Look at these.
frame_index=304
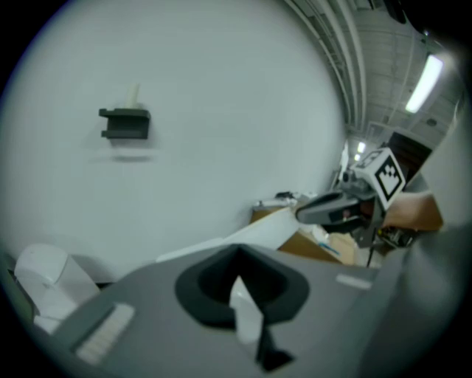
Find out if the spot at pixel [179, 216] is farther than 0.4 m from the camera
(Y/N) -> Y
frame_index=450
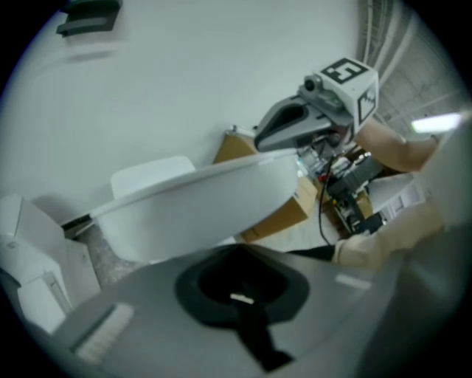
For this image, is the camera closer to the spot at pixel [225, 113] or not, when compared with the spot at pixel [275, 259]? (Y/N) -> N
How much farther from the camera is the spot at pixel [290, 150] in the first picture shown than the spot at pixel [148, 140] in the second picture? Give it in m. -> 0.465 m
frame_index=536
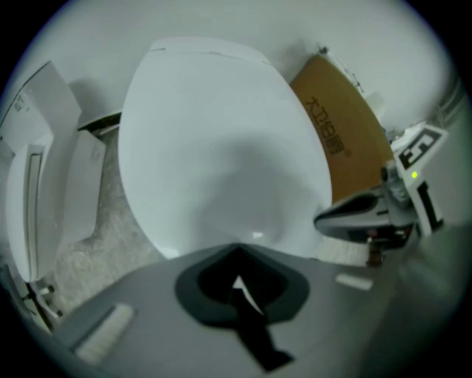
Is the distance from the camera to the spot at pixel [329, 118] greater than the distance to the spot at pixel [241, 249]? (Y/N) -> Y
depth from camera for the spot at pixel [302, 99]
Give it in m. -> 0.496 m
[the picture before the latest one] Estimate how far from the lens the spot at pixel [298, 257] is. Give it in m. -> 0.066 m
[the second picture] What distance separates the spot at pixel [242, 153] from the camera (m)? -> 0.742 m
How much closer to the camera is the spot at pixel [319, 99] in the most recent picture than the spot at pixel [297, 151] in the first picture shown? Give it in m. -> 0.592 m
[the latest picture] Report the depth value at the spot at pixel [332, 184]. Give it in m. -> 0.454 m
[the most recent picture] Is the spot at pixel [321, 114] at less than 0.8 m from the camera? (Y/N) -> Y
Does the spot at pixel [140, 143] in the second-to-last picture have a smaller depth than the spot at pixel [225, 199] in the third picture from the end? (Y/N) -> Y
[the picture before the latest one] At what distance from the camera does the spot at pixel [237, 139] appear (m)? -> 0.745 m
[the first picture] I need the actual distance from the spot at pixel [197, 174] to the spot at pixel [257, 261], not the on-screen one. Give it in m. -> 0.516 m
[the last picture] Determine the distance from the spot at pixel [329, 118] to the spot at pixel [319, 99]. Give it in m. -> 0.125 m
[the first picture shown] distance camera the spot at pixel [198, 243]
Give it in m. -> 0.713 m
